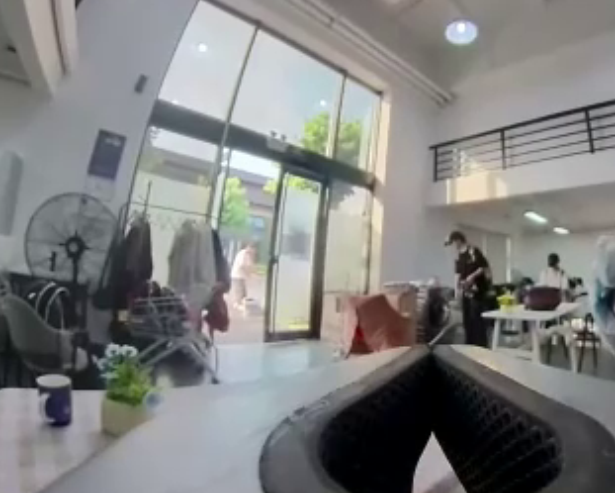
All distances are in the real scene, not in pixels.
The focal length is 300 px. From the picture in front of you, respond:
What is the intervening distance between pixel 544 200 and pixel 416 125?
2.907m

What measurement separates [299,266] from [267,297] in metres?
0.639

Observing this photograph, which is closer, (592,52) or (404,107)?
(592,52)

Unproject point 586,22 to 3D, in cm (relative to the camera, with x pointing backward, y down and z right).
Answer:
(-264.2, -377.8, 432.9)

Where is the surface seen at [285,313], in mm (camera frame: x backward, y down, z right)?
(-4472, 951, -325)

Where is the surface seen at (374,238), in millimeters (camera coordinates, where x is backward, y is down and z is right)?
(-5048, -122, 1115)

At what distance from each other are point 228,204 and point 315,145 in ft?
5.405

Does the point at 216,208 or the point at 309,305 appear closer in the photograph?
the point at 216,208

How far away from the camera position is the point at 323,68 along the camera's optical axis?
467.9cm

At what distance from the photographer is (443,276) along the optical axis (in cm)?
566.1

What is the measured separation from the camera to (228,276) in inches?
139.81

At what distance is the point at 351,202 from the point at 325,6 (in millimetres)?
3134

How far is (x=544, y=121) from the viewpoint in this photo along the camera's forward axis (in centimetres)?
350.5

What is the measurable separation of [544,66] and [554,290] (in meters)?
4.237

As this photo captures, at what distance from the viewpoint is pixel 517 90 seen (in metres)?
3.927

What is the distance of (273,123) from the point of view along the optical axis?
4.293 m

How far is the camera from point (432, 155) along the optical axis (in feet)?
18.218

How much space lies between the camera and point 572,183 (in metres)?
3.120

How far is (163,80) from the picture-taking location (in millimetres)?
3327

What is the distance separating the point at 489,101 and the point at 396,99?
5.967 ft

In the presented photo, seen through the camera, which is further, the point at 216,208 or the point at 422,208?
the point at 422,208
